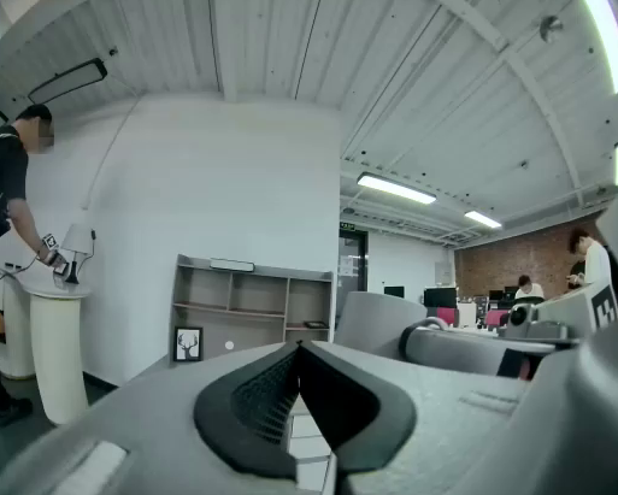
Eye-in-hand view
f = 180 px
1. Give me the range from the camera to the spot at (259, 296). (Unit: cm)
103.3 centimetres.
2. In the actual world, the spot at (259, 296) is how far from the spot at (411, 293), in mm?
I get 4134 millimetres.
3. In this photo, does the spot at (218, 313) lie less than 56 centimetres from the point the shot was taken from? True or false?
False.
